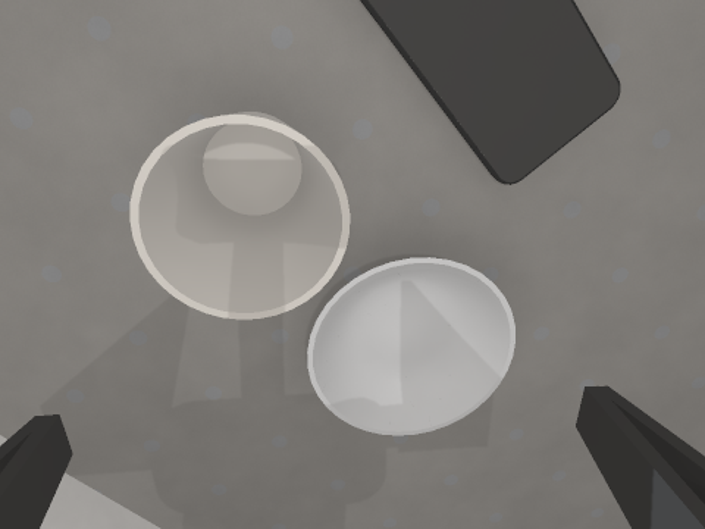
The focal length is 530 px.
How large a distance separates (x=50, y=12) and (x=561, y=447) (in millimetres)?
403

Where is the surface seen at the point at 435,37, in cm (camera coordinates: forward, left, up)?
(24.6, -3.9, 10.6)

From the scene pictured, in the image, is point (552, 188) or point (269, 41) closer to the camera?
point (269, 41)

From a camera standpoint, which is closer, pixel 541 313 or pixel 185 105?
pixel 185 105

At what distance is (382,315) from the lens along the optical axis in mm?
311

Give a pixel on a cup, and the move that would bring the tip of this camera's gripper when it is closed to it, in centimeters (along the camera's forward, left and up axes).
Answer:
(240, 216), offset (18.0, 5.4, 5.2)

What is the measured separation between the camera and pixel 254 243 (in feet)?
0.825

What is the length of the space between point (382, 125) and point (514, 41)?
0.238 feet

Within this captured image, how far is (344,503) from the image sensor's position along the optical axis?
14.88 inches

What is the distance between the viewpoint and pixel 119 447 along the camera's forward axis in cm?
33.3

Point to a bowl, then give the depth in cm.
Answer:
[411,346], 32.3 cm

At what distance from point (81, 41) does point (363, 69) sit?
0.428 ft

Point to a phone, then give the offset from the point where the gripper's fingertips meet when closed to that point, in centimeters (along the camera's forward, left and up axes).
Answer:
(505, 72), offset (16.6, -7.9, 12.0)

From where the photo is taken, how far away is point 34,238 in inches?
10.61

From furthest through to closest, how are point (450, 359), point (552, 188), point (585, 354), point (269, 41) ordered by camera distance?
point (585, 354)
point (450, 359)
point (552, 188)
point (269, 41)

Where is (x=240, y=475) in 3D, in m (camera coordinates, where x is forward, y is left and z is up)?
(0.355, 0.076, -0.143)

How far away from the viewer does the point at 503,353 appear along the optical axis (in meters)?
0.305

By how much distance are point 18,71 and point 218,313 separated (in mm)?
151

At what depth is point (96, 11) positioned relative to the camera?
23.1 cm

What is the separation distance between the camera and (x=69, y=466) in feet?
1.097
